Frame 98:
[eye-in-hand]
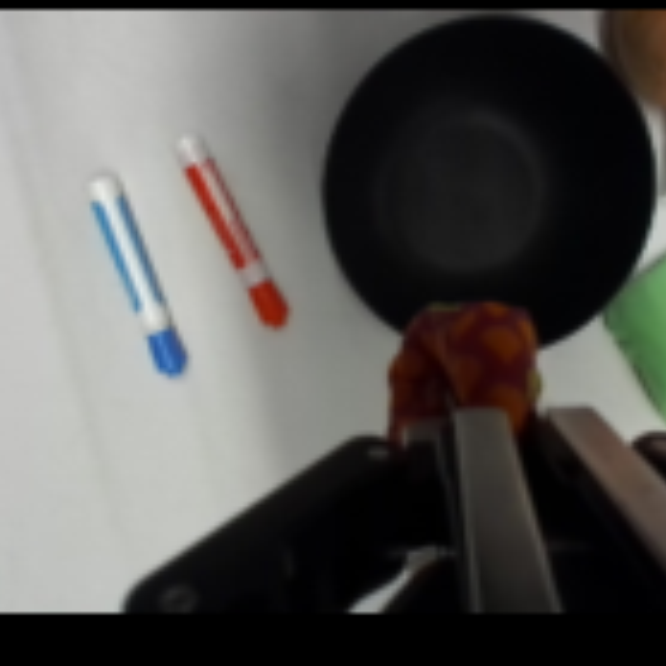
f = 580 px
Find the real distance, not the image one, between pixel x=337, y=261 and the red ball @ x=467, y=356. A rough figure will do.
The Euclidean distance from pixel x=337, y=261 to the red ball @ x=467, y=356 measures 17 centimeters.

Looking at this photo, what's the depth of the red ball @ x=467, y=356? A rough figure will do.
From the viewpoint of this photo, the red ball @ x=467, y=356 is 13 centimeters away.

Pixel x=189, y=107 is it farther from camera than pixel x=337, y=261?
Yes.

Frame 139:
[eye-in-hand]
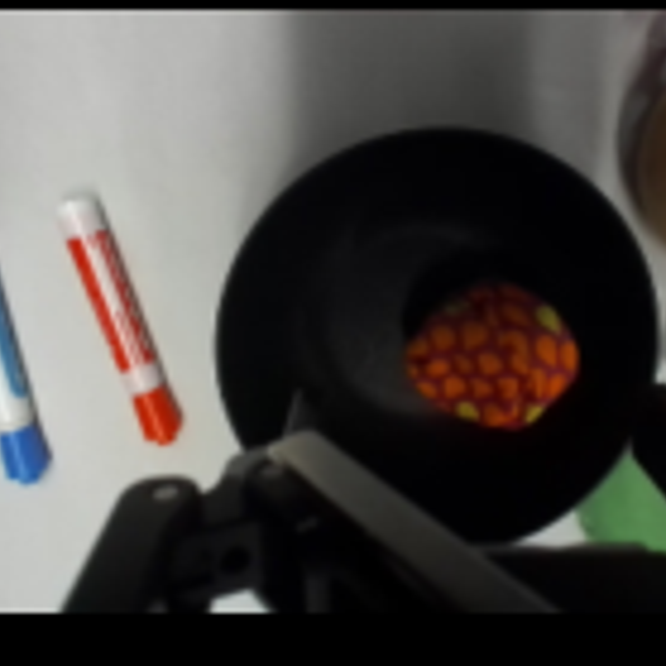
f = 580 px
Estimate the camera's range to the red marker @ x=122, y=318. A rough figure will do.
The red marker @ x=122, y=318 appears at a camera distance of 28 centimeters.

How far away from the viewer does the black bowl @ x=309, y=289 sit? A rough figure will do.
In camera coordinates, the black bowl @ x=309, y=289 has a depth of 28 centimeters.

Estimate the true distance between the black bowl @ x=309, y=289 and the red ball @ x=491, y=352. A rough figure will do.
The distance from the black bowl @ x=309, y=289 to the red ball @ x=491, y=352 is 9 centimeters.

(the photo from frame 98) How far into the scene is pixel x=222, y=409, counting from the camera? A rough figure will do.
The distance between the lens and pixel x=222, y=409 is 38 centimeters.

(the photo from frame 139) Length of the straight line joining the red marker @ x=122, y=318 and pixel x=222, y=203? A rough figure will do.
The Euclidean distance from the red marker @ x=122, y=318 to pixel x=222, y=203 measures 7 centimeters.

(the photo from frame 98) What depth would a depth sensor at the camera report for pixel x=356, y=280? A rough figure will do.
Along the camera's viewing axis, pixel x=356, y=280 is 31 centimeters out.

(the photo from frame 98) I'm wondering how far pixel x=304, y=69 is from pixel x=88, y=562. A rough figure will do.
The actual distance between pixel x=88, y=562 and pixel x=304, y=69 is close to 35 centimeters.

